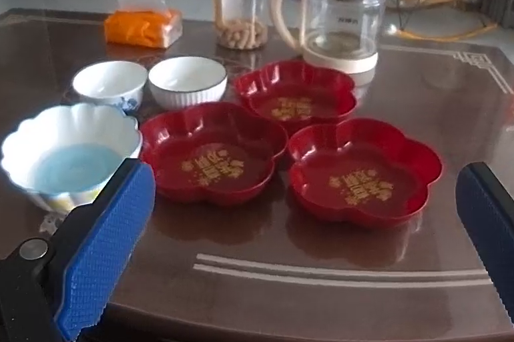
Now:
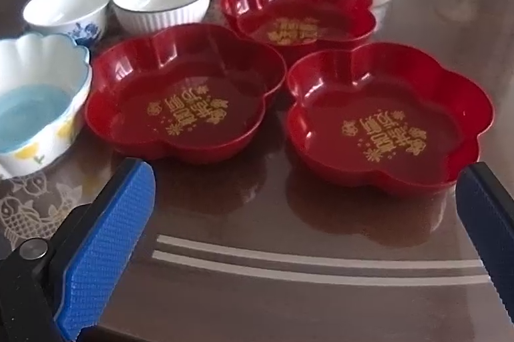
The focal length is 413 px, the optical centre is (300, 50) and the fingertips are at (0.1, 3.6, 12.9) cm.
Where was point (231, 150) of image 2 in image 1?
[248, 195]
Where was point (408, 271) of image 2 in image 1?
[381, 278]
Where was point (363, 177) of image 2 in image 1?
[344, 213]
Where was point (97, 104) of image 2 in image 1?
[146, 161]
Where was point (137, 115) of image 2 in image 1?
[174, 169]
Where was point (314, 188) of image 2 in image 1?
[308, 225]
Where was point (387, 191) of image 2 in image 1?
[362, 225]
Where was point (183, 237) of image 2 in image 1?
[215, 255]
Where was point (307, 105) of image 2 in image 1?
[303, 165]
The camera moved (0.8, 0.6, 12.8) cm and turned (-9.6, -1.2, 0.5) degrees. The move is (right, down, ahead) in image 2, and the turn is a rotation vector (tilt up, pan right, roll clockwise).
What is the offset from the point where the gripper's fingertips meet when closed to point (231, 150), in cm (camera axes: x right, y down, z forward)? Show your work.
In image 1: (248, 195)
Lens distortion: too large to triangulate
Estimated depth: about 29.0 cm
Right of the camera: about -5.0 cm
Down from the camera: about 7.2 cm
Offset = (right, down, depth) - fingertips = (-5.0, 7.2, 29.0) - (0.1, 3.6, 12.9) = (-5.1, 3.6, 16.1) cm
Is that point where the fingertips would close? no
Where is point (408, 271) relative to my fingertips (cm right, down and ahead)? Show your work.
In image 1: (381, 278)
Lens distortion: too large to triangulate
Estimated depth: about 23.9 cm
Right of the camera: about 7.1 cm
Down from the camera: about 14.7 cm
Offset = (right, down, depth) - fingertips = (7.1, 14.7, 23.9) - (0.1, 3.6, 12.9) = (7.0, 11.1, 11.0) cm
Is that point where the fingertips would close? no
